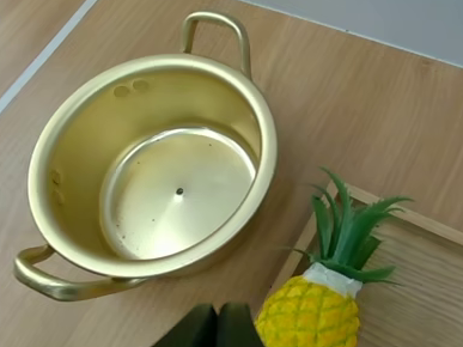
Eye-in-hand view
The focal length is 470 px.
Input: Is the gold pot small enough across to fit a 7 centimeters opening? Reply YES or NO.
Output: NO
Input: camera to the gold pot distance pls
Use a full sentence.
Output: The image puts the gold pot at a depth of 37.5 centimeters.
Input: Quick one: depth of the pineapple? Tell me briefly.
Output: From the lens, the pineapple is about 24.4 centimeters away.
Input: Estimate how far the pineapple at pixel [308, 323] lies from the gold pot at pixel [153, 163] in the physical scene. Use a full sentence.
Output: Measured in 3D, the distance from the gold pot at pixel [153, 163] to the pineapple at pixel [308, 323] is 19.8 centimeters.
